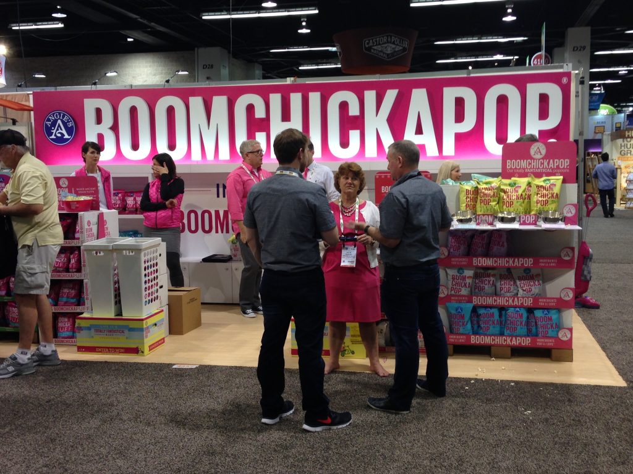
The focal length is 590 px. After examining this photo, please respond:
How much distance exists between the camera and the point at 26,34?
15.6m

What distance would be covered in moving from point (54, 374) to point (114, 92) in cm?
365

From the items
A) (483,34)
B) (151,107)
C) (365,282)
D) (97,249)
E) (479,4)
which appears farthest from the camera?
(483,34)

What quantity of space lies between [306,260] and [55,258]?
227cm

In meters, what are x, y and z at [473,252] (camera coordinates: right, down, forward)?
(1.18, 0.11, 4.39)

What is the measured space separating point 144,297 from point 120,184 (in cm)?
264

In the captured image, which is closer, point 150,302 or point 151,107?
point 150,302

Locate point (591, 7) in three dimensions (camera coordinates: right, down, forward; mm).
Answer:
(6433, -5365, 13703)

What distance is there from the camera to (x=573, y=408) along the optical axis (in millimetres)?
3393

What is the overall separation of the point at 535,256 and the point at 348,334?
1.52m

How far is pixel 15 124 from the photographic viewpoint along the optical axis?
6969 millimetres

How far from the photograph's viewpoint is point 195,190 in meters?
6.47

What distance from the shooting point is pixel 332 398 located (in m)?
3.59

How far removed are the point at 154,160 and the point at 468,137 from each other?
3.18 meters

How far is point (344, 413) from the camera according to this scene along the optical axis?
10.6ft

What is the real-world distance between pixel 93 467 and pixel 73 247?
262 cm

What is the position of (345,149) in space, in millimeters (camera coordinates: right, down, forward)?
(310, -943, 6324)

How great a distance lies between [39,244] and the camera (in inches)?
163

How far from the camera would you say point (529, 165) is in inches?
172

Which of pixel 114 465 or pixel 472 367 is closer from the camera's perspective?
pixel 114 465

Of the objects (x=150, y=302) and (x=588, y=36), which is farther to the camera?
(x=588, y=36)

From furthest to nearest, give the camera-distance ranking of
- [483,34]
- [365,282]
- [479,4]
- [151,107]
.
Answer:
[483,34] > [479,4] > [151,107] > [365,282]

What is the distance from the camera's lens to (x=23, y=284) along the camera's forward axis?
4.07 m
